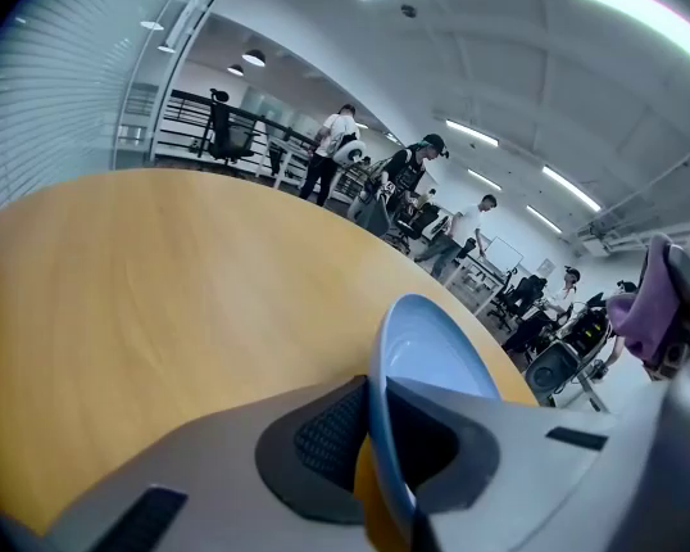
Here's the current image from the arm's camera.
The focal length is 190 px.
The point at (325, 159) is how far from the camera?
2.36 m

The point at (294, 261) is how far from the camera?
0.30 m

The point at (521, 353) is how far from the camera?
2.84 m

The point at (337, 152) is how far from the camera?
2.20 m

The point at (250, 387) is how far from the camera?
0.13 m

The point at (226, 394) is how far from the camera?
0.12 m

